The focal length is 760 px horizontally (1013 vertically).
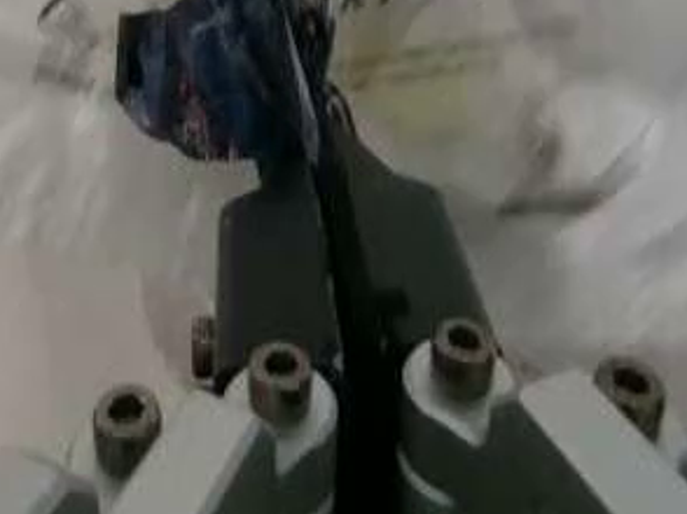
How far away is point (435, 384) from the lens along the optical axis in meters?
0.094

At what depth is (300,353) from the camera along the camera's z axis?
0.299ft

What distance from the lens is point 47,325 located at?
647 mm

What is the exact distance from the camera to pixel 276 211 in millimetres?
117

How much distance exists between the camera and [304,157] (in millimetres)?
128

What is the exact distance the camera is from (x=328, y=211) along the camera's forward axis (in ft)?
0.393
